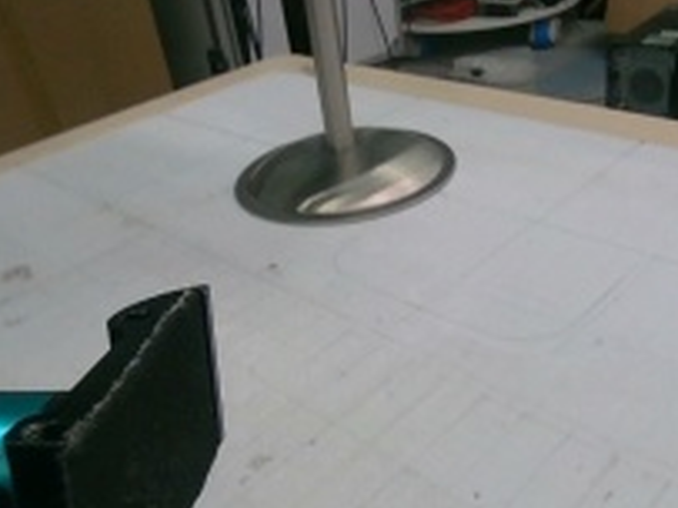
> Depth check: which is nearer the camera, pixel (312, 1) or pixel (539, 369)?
pixel (539, 369)
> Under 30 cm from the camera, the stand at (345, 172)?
no
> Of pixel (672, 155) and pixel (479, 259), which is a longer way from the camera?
pixel (672, 155)
